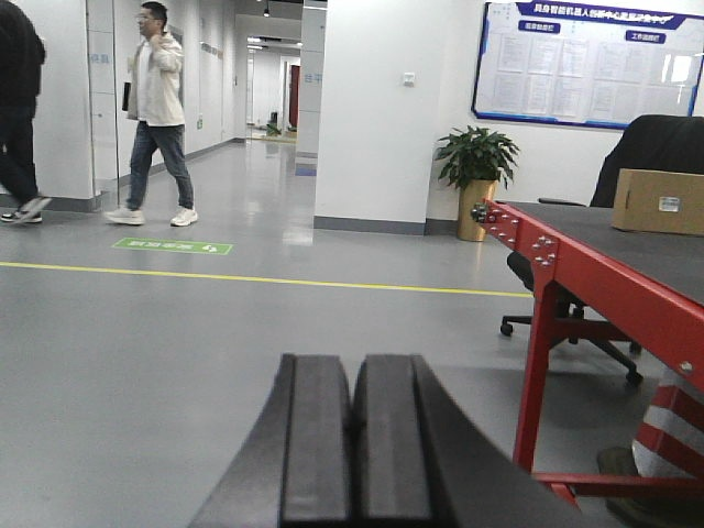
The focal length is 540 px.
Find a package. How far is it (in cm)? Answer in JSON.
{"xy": [656, 200], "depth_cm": 133.1}
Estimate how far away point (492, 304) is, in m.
2.922
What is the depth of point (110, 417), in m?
1.669
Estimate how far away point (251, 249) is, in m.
3.605
